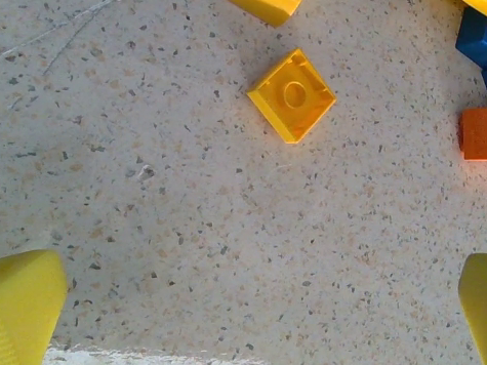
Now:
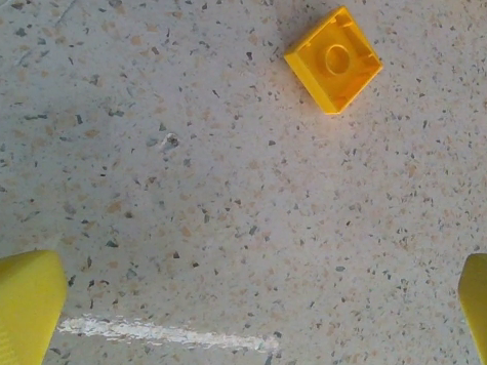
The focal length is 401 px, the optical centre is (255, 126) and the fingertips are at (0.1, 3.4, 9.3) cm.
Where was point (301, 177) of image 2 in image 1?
[267, 201]
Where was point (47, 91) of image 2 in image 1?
[36, 131]
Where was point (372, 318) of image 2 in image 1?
[338, 329]
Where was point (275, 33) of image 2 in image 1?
[239, 73]
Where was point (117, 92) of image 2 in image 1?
[98, 130]
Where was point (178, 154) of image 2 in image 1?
[154, 183]
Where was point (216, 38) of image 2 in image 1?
[187, 79]
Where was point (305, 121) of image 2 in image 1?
[268, 150]
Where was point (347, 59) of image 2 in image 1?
[303, 94]
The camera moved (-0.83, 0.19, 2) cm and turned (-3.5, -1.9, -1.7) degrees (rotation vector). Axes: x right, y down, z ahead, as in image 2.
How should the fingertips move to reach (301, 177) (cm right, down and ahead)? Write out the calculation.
In image 1: (267, 201)
Lens distortion: small
Without the rotation = (267, 201) rotated by (3.5, 1.9, 1.7) degrees = (278, 177)
Shift in x = 278 - 301 = -23 px
Pixels from centre = 278 - 255 = 23 px
Depth = (focal length × move right - pixels from centre × move ahead) / shift = (401 × (-0.83) - 23 × 2) / (-23) = (-332.83 - 46) / (-23) = -378.83 / (-23) = 16.5 cm
Right of the camera = (x - centre x) × depth / focal length = (301 - 255) × 16.5 / 401 = 1.9 cm
Down from the camera = (y - centre y) × depth / focal length = (177 - 126) × 16.5 / 401 = 2.1 cm
From the fingertips = (right, down, depth) - fingertips = (1.9, 2.1, 16.5) - (0.1, 3.4, 9.3) = (1.8, -1.3, 7.2) cm
Between the fingers? no
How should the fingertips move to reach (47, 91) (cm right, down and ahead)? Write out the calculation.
In image 1: (36, 131)
Lens distortion: small
Without the rotation = (36, 131) rotated by (3.5, 1.9, 1.7) degrees = (53, 100)
Shift in y = 100 - 91 = 9 px, too small to triangulate
Depth ≈ 12.7 cm
Right of the camera = (x - centre x) × depth / focal length = (47 - 255) × 12.7 / 401 = -6.6 cm
Down from the camera = (y - centre y) × depth / focal length = (91 - 126) × 12.7 / 401 = -1.1 cm
From the fingertips = (right, down, depth) - fingertips = (-6.6, -1.1, 12.7) - (0.1, 3.4, 9.3) = (-6.7, -4.5, 3.4) cm
Between the fingers? no
